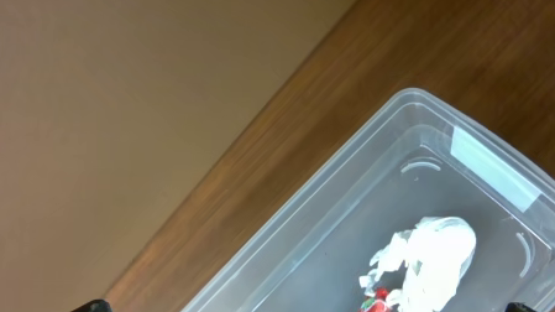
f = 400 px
shallower of the point at <249, 305> and the point at <29, 58>: the point at <29, 58>
more remote of the point at <528, 192> and the point at <388, 208>: the point at <388, 208>
estimated 3D distance, the point at <171, 81> to the point at <249, 305>: 24 cm
camera-to-point at <171, 81> distance: 39 cm
true distance the point at <193, 115> to the point at <528, 192>: 32 cm
the point at <188, 39> depth estimate: 37 cm
viewer distance to the point at <193, 115>: 43 cm
